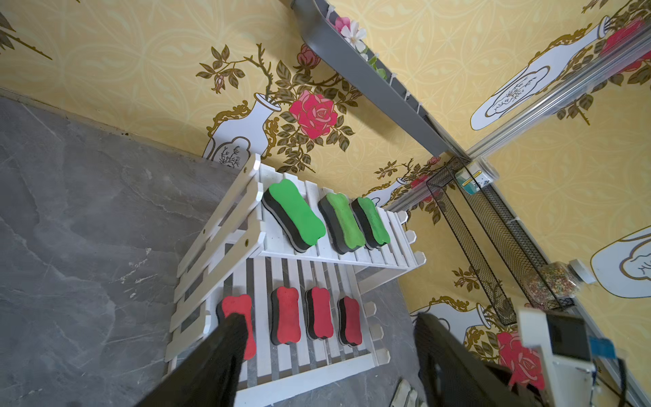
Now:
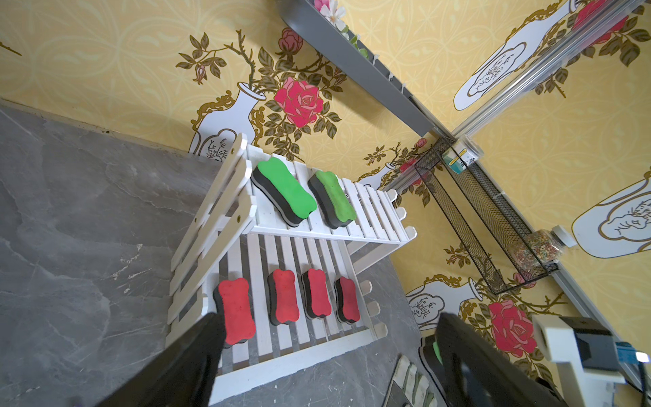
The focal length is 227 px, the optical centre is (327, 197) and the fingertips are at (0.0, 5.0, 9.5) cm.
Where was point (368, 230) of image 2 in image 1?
[376, 255]
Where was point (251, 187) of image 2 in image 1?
[261, 210]
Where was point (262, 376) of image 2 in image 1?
[260, 399]
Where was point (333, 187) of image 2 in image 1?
[343, 210]
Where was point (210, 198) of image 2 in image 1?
[220, 212]
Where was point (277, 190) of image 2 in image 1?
[286, 214]
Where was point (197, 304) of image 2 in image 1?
[200, 320]
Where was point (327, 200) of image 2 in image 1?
[336, 224]
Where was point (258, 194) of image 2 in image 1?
[267, 219]
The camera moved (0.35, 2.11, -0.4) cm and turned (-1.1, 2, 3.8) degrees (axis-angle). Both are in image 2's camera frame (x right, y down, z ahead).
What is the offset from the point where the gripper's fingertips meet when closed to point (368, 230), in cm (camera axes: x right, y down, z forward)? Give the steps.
In image 1: (376, 255)
Lens distortion: small, but non-square pixels can throw off triangulation
Depth by eye ≈ 32.4 cm
Right of the camera ≈ 5.8 cm
Down from the camera ≈ 4.4 cm
Offset = (right, down, depth) − fingertips = (5.8, 4.4, 32.4) − (0.0, 5.0, 9.5) = (5.8, -0.6, 22.9) cm
Would the fingertips close on that exact spot? no
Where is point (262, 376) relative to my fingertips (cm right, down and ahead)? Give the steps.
In image 1: (260, 399)
Lens distortion: small
With the camera's turn undone = (260, 399) rotated by (1.1, -2, -3.8) degrees = (266, 397)
Disparity in y = 397 − 376 = 21 px
Pixels from centre = 397 − 197 = 200 px
Depth = (focal length × move down − pixels from centre × move ahead) / disparity = (227 × 2.11 − 200 × (-0.4)) / 21 = (478.97 − (-80)) / 21 = 558.97 / 21 = 26.6 cm
Right of the camera ≈ -7.6 cm
Down from the camera ≈ 19.7 cm
Offset = (right, down, depth) − fingertips = (-7.6, 19.7, 26.6) − (0.0, 5.0, 9.5) = (-7.6, 14.7, 17.1) cm
Would the fingertips close on that exact spot? no
